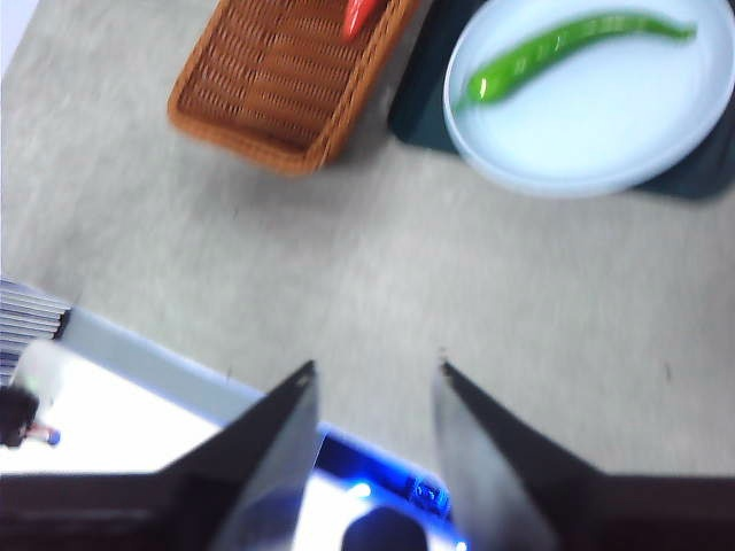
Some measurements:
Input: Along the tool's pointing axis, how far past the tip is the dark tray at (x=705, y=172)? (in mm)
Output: In the pointing direction, the distance still to close between the jaws and the dark tray at (x=705, y=172) is 252 millimeters.
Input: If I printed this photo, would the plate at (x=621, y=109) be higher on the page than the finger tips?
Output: Yes.
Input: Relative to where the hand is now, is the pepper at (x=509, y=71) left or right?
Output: From the hand's current position, the pepper at (x=509, y=71) is to the right.
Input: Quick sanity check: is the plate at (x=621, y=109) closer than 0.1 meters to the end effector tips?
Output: no
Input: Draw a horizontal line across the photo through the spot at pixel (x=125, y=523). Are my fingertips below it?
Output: No.
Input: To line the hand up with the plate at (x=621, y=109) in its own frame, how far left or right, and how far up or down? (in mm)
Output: The in-plane displacement from the gripper axis to the plate at (x=621, y=109) amounts to 181 millimeters right and 46 millimeters up.
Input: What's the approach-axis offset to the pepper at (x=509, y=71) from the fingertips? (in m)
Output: In the gripper's forward direction, the gap from the tips to the pepper at (x=509, y=71) measures 0.320 meters.
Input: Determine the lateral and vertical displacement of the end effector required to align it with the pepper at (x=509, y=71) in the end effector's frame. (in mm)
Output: Aligning the claw with the pepper at (x=509, y=71) in the gripper frame takes 101 millimeters right and 73 millimeters up.
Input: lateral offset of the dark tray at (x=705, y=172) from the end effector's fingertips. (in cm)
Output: The lateral offset of the dark tray at (x=705, y=172) from the gripper fingertips is 22.4 centimeters right.
